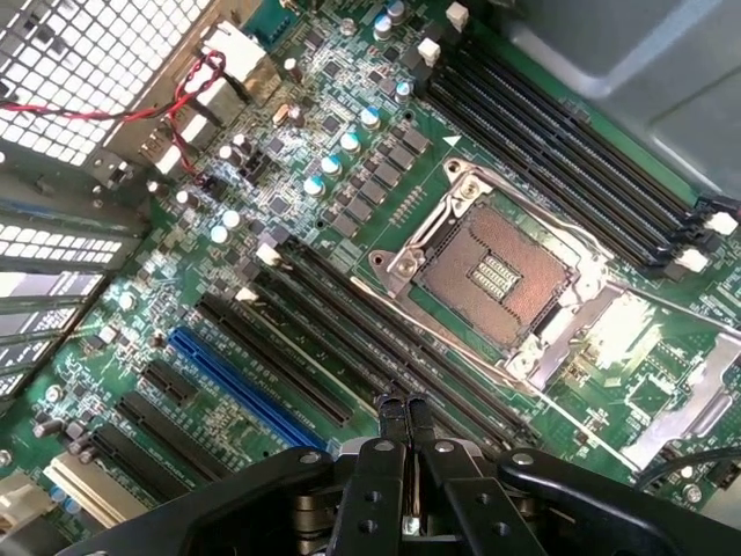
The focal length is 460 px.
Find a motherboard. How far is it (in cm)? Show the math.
Position in the image: (408, 220)
Endpoints: (118, 275), (729, 213)
Size in the image = sqrt((729 - 118)^2 + (275 - 213)^2) = 614 px
Physical size ≈ 28.1 cm
Depth = focal length * physical size / size in the image = 460 * 28.1 / 614 = 21.1 cm
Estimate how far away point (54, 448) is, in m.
0.22
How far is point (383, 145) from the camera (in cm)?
21.7
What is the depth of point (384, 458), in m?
0.10
